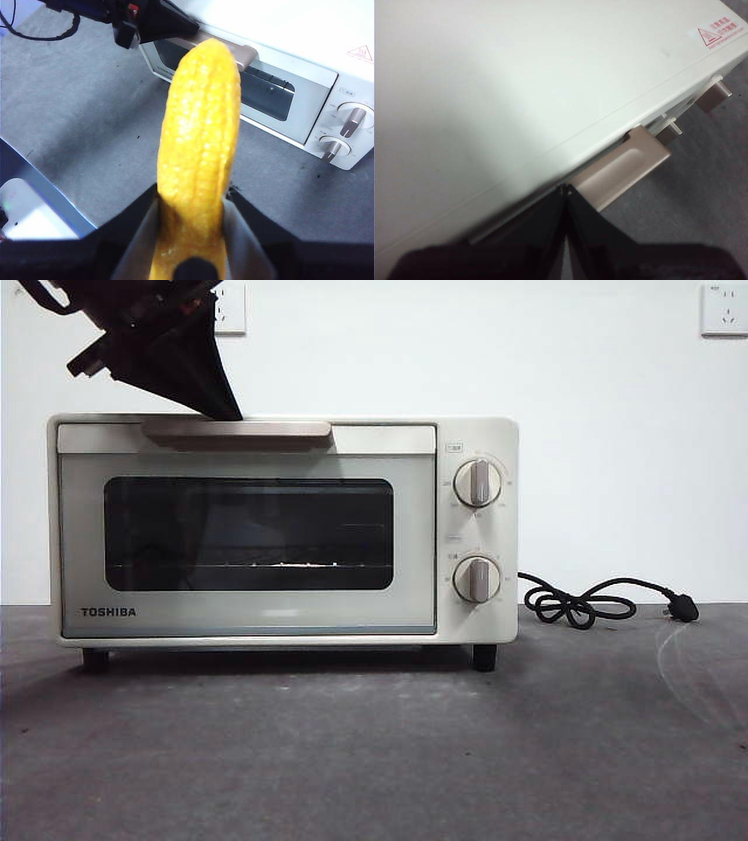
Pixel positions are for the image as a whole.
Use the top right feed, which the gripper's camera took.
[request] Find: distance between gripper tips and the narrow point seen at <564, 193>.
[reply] 0.3 in.
